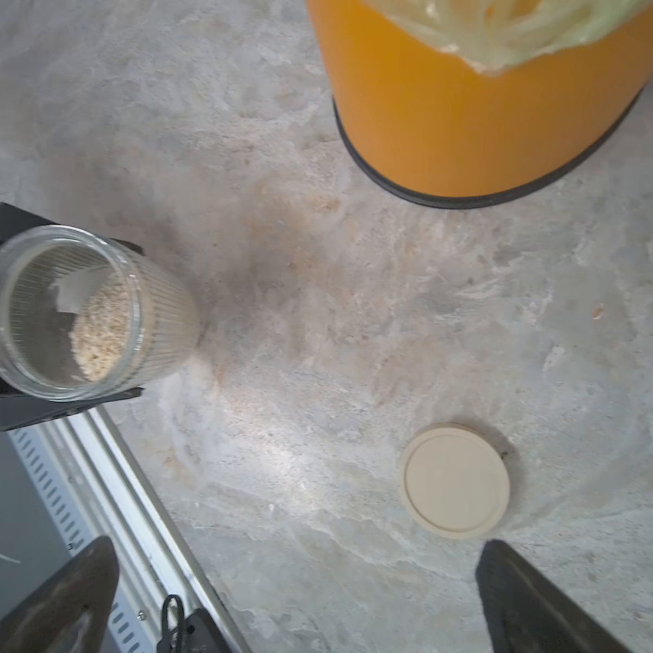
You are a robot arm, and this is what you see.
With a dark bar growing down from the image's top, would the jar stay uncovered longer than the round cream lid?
No.
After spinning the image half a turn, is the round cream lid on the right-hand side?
No.
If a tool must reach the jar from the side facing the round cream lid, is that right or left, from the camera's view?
Right.
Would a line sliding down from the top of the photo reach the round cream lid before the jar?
No.
